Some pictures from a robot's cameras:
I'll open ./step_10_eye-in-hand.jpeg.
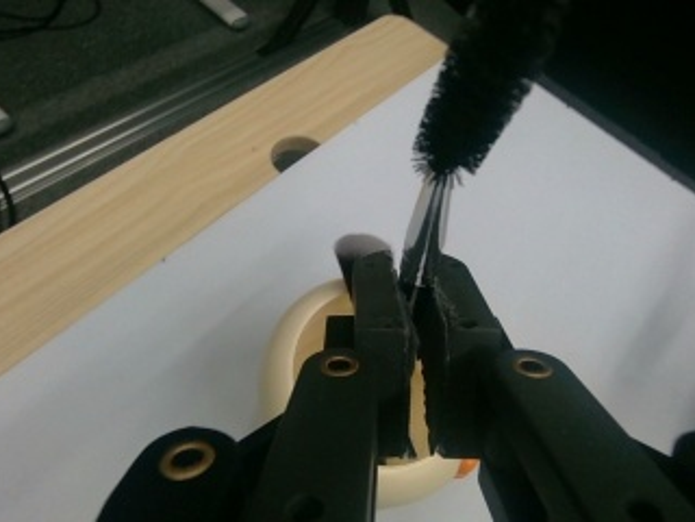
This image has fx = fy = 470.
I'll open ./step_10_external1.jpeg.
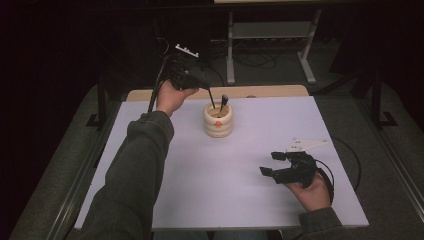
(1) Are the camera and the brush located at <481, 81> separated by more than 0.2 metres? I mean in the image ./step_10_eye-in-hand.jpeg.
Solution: No.
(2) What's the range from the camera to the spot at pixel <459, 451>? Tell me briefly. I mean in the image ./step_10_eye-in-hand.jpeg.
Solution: Approximately 0.081 metres.
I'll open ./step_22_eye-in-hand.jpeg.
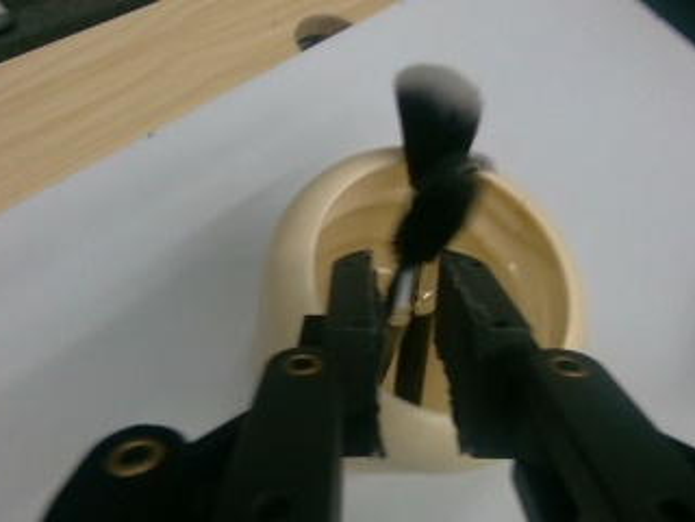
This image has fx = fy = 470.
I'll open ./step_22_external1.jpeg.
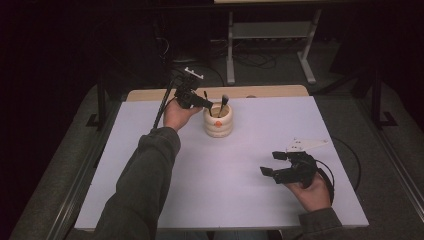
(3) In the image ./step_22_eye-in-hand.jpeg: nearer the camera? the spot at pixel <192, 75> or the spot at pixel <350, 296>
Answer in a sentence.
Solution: The spot at pixel <350, 296> is closest.
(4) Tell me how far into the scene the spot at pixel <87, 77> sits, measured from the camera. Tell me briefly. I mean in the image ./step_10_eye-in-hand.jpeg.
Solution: Roughly 1.219 metres from the viewpoint.
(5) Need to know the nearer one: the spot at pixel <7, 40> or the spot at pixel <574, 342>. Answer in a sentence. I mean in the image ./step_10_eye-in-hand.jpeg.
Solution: The spot at pixel <574, 342> sits closer.
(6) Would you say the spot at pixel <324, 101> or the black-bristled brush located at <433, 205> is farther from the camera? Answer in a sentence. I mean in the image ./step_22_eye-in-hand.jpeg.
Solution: The spot at pixel <324, 101> sits farther back.
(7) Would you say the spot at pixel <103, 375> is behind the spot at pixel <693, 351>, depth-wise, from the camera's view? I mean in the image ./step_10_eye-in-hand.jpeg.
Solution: No.
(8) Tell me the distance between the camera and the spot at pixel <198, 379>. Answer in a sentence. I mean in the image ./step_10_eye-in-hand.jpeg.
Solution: The camera is 0.281 metres from the spot at pixel <198, 379>.
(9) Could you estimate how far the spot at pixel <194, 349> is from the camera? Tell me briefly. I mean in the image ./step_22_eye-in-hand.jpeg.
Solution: Depth: 0.206 metres.
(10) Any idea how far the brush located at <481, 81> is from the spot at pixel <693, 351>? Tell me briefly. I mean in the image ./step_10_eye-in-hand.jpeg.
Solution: About 0.381 metres apart.
